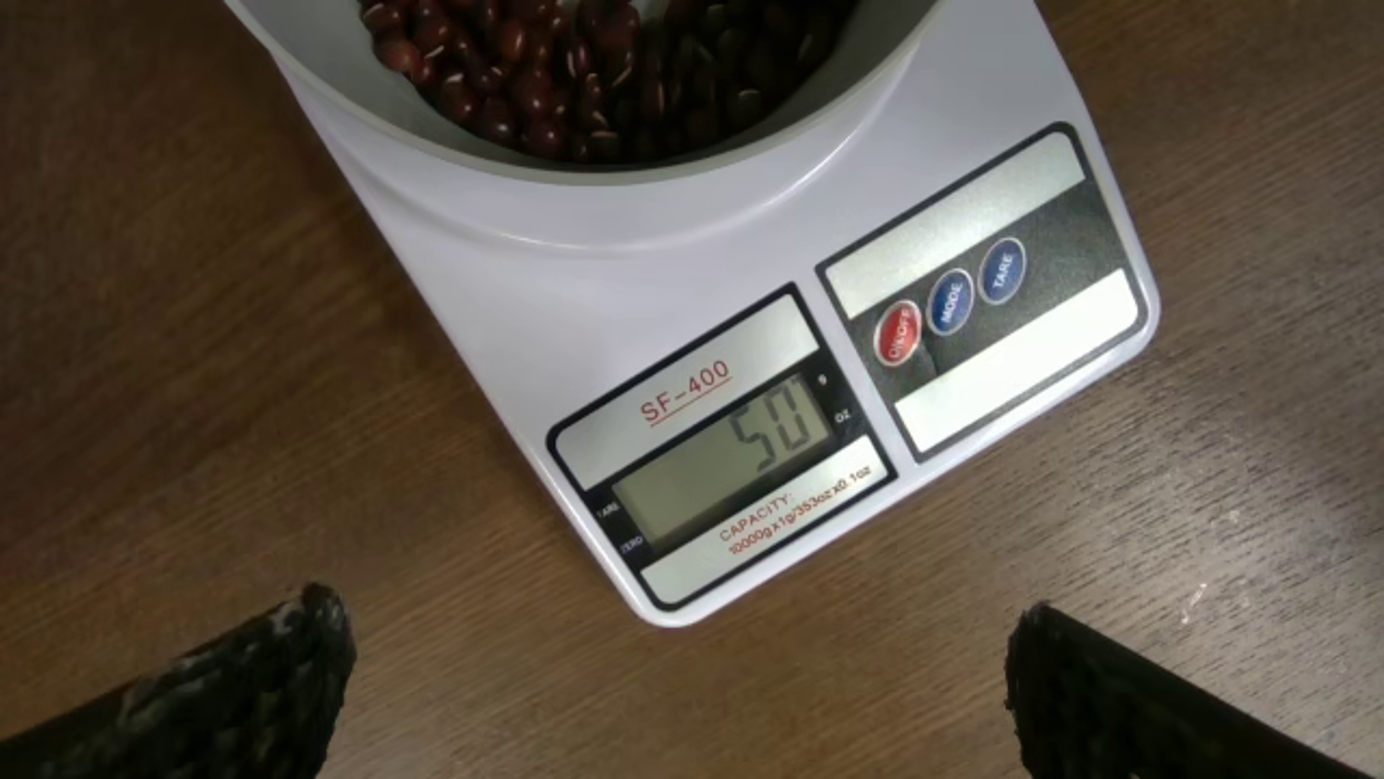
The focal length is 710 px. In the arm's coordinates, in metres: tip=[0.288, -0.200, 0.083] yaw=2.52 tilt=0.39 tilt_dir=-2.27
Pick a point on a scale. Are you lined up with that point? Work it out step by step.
Scale: pixel (736, 345)
Spot straight below the gripper: (679, 511)
Error right in the picture ≈ 0.012 m
Error up in the picture ≈ 0.040 m
Picture right, in the arm's axes = (cos(yaw), sin(yaw)) = (cos(2.52), sin(2.52)) = (-0.813, 0.582)
Picture up, in the arm's axes = (-sin(yaw), cos(yaw)) = (-0.582, -0.813)
Move = error right × picture right + error up × picture up = 0.012 × (-0.813, 0.582) + 0.040 × (-0.582, -0.813) = (-0.033, -0.026) m
Target = tip + move = (0.288, -0.200) + (-0.033, -0.026) = (0.255, -0.226) m
Length of the move = √((-0.033)² + (-0.026)²) = 0.042 m
Lined up (within 0.02 m)? 0.042 ≥ 0.02, so no
